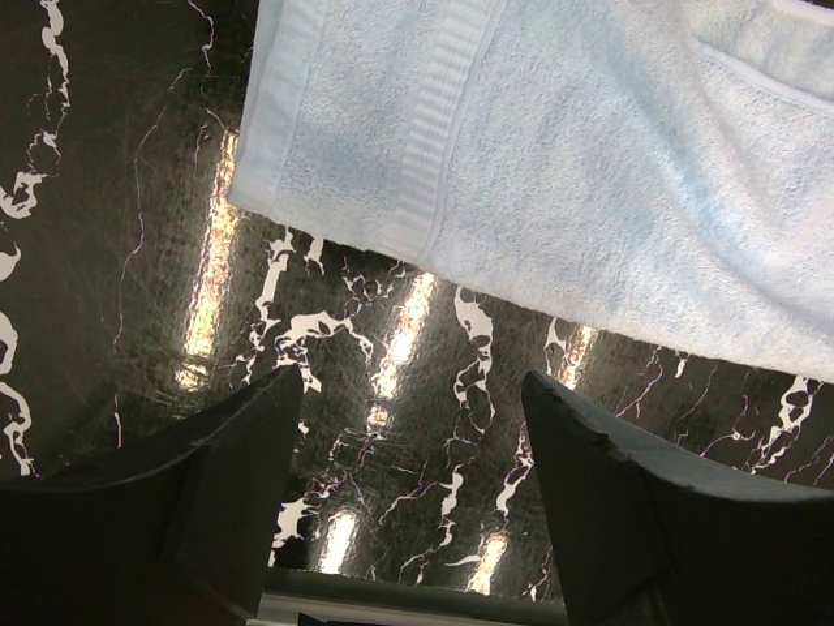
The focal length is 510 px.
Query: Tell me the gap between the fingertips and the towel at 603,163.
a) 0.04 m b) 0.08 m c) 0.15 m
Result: c)
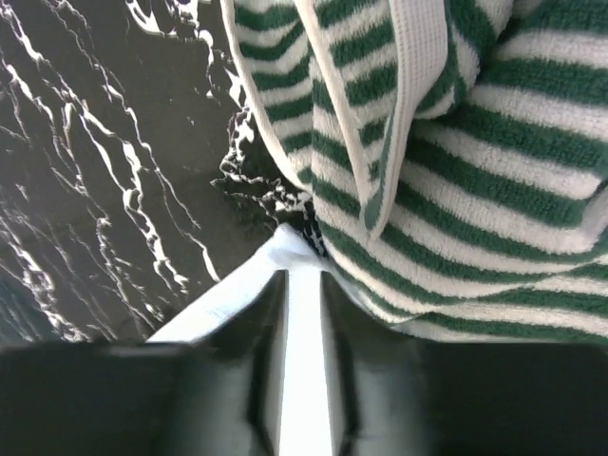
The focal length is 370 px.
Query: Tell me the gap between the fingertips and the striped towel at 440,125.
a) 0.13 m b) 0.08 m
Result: b)
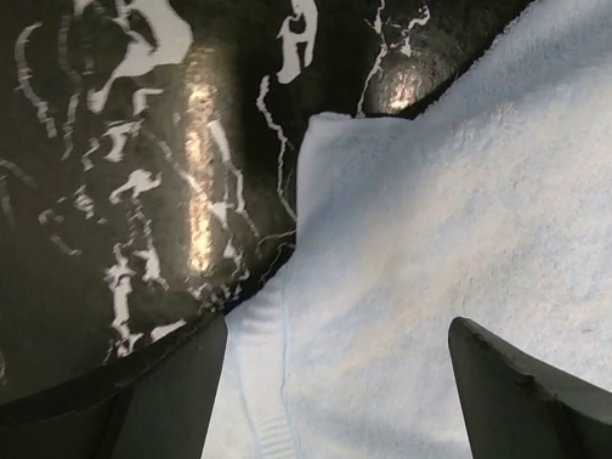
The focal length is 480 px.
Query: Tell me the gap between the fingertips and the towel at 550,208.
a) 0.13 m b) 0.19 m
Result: a)
